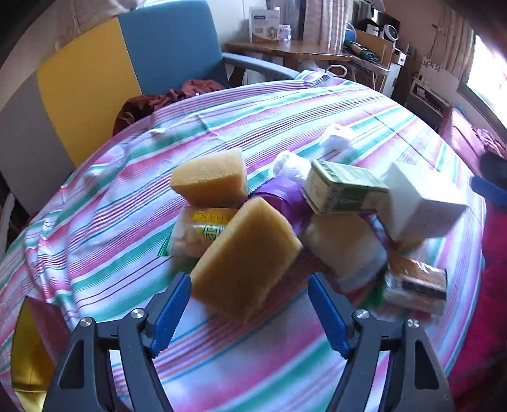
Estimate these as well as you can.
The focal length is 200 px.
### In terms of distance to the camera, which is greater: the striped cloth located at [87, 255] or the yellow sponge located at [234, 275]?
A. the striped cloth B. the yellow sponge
A

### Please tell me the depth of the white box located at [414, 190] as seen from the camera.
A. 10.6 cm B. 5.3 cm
A

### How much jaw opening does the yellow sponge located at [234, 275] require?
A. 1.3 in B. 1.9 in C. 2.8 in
B

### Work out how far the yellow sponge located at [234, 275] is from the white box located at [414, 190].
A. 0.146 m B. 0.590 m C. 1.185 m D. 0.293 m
A

